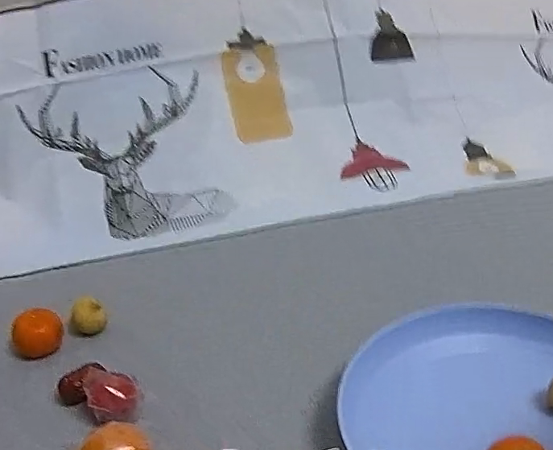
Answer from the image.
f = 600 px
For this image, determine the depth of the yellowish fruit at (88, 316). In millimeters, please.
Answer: Roughly 409 mm
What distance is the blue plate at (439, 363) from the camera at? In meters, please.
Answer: Roughly 0.367 m
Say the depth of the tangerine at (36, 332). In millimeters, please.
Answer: Roughly 387 mm
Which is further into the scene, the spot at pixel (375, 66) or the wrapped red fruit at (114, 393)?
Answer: The spot at pixel (375, 66)
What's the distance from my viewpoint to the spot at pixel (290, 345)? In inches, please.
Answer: Roughly 15.7 in
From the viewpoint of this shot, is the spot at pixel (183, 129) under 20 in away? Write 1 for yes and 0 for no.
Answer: 0
